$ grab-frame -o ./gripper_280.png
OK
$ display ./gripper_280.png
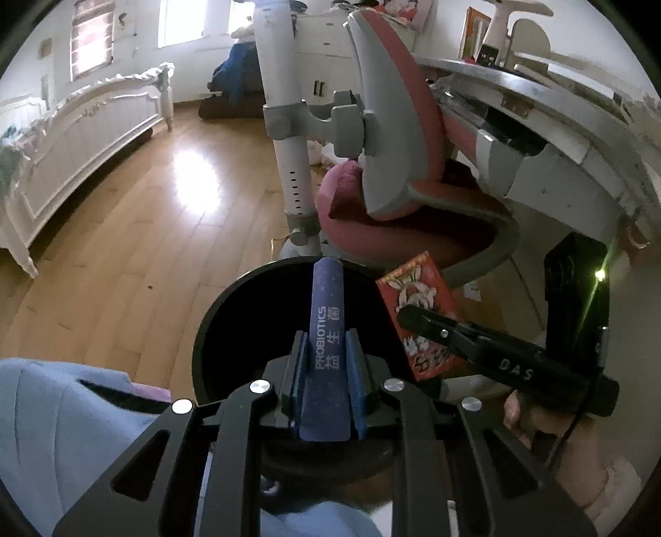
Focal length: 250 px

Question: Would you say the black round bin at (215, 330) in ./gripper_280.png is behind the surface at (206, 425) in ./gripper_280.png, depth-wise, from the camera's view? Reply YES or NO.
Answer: YES

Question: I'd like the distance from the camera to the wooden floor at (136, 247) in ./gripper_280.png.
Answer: Close to 34.1 in.

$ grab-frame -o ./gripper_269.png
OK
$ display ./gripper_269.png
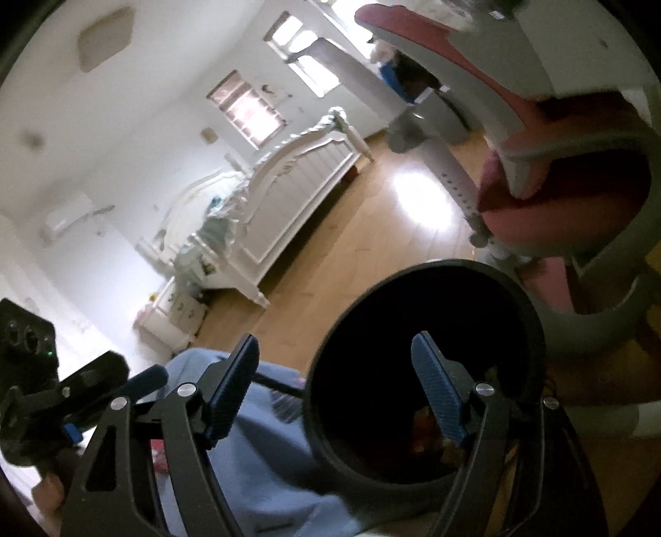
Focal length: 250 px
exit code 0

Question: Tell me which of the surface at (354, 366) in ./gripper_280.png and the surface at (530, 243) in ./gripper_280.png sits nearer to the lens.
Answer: The surface at (354, 366) in ./gripper_280.png is closer.

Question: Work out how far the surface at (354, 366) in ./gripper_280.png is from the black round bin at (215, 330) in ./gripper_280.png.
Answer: I'd say 8.5 in.

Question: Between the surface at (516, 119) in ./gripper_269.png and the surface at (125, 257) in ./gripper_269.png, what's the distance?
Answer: approx 139.5 in

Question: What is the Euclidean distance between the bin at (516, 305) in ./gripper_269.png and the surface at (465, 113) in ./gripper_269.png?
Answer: Estimated: 10.4 in.

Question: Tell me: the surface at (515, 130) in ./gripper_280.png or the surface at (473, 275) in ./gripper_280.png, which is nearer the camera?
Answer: It looks like the surface at (515, 130) in ./gripper_280.png is nearer.

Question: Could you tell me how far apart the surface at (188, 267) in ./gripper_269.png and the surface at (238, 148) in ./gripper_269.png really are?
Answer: Estimated: 87.4 in.

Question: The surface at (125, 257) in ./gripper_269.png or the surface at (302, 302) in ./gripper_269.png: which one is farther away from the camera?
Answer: the surface at (125, 257) in ./gripper_269.png

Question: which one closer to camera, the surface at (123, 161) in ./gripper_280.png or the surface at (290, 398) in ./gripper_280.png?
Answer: Should be the surface at (290, 398) in ./gripper_280.png.

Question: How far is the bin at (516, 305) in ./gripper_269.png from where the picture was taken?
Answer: Looks like 7.8 in.

